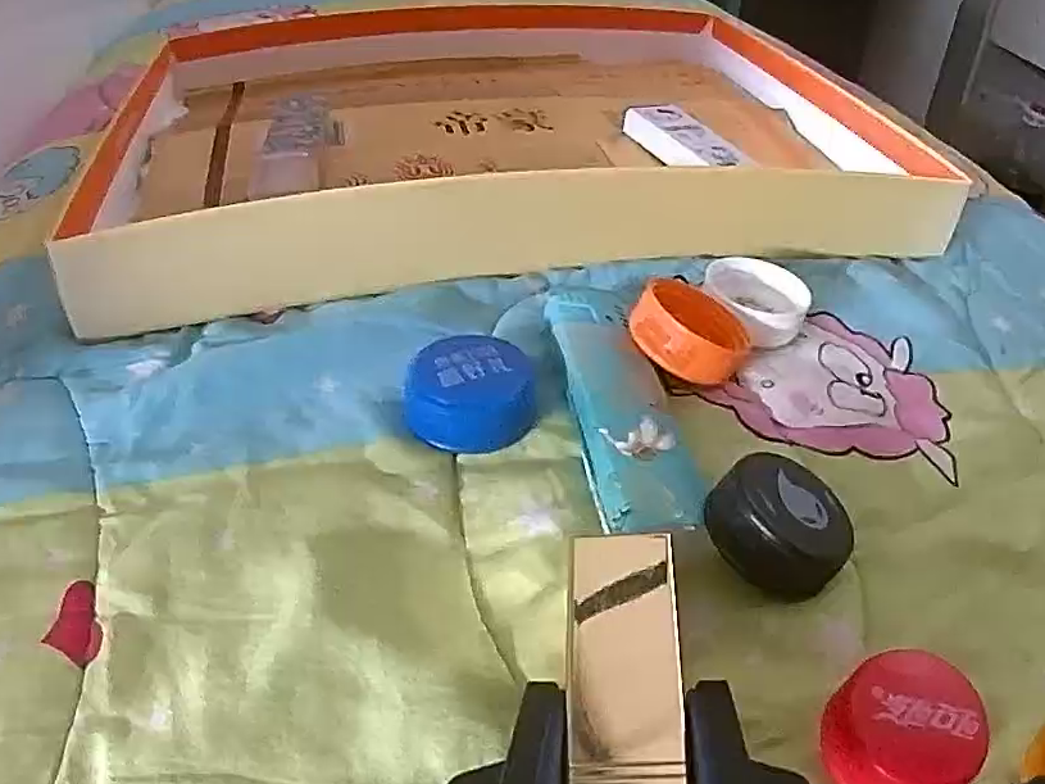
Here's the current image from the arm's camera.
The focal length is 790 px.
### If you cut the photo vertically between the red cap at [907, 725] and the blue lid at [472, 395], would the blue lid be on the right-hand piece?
no

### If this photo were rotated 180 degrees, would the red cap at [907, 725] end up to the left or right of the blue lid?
left

